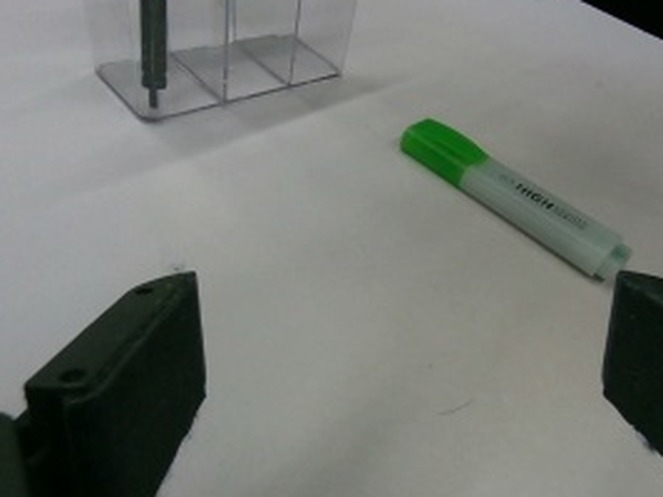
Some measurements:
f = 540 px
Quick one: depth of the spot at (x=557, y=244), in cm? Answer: 23.7 centimetres
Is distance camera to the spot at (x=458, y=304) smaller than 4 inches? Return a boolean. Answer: false
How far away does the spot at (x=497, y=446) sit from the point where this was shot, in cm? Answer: 17.0 centimetres
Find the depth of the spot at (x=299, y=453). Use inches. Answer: 6.3 inches
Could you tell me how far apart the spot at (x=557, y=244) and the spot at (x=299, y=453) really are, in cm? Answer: 14.9 centimetres
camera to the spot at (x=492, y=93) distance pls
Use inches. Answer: 13.7 inches
